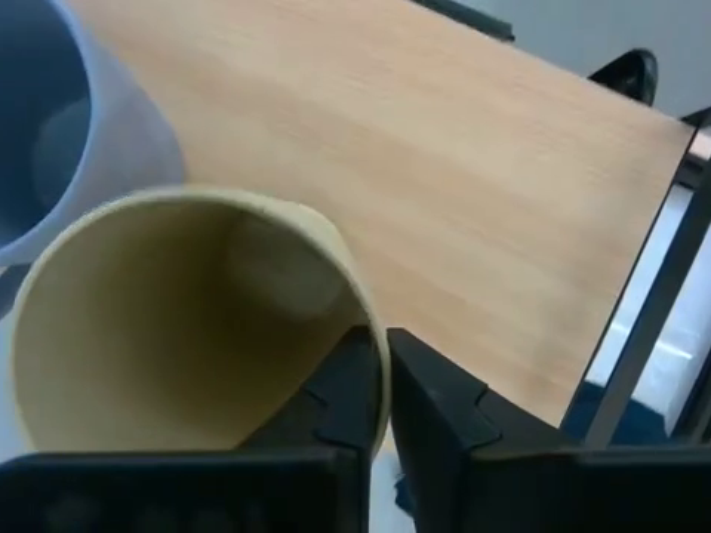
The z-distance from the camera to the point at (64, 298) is 10.1 cm.
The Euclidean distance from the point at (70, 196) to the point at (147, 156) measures 4.4 cm.
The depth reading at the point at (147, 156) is 16.6 cm.
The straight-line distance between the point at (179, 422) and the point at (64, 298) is 4.6 cm.
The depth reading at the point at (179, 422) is 12.7 cm.
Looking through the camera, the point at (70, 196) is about 12.7 cm away.
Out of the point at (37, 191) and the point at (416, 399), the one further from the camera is the point at (37, 191).
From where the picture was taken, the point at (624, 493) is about 3.6 cm away.
